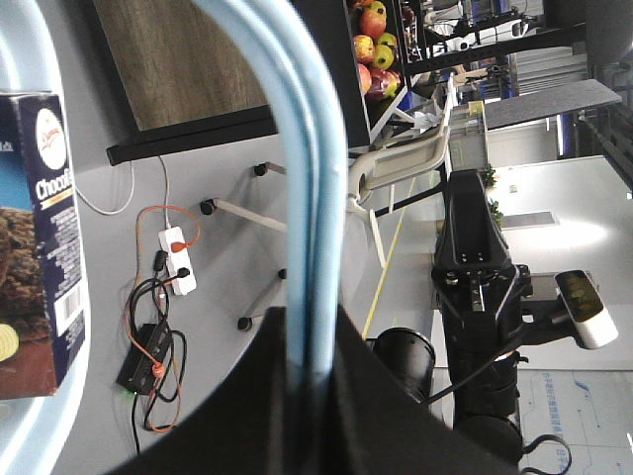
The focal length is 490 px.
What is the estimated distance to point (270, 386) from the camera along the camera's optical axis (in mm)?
82

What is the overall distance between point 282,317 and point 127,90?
1290 mm

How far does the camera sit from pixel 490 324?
0.395m

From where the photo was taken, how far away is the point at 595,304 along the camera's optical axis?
1.192 feet

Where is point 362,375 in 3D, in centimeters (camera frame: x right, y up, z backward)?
(1.0, -2.7, -8.4)

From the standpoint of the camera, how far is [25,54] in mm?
233

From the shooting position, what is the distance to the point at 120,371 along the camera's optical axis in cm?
131.1

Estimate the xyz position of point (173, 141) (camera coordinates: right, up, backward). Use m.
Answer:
(-0.337, 0.193, -1.253)

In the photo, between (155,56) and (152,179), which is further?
(152,179)

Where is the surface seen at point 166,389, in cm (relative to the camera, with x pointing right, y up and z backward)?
(-41.8, -52.4, -148.4)

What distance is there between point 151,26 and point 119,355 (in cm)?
84.7

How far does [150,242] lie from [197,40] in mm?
615

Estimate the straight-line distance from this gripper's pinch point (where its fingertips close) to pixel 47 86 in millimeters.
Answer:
187

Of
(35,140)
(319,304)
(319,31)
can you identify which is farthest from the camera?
(319,31)

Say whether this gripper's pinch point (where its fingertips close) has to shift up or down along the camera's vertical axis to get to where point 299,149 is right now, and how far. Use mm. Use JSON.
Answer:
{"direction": "up", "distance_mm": 41}

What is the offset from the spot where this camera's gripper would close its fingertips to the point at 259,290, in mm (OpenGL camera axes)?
(-194, -287, -1963)

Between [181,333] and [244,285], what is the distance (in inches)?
17.57

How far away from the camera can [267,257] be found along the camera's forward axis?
217.5cm

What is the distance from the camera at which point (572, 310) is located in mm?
369

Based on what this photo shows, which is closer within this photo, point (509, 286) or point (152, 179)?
point (509, 286)

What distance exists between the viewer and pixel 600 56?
1167 millimetres

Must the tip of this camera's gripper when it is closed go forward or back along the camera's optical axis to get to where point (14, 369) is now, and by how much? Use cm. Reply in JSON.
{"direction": "forward", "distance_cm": 9.4}

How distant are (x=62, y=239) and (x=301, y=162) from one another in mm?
184

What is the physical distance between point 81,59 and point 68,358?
1183 mm

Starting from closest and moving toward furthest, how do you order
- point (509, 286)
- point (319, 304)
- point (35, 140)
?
point (319, 304) < point (35, 140) < point (509, 286)

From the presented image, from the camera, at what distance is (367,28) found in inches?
51.73

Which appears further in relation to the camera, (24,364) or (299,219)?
(24,364)
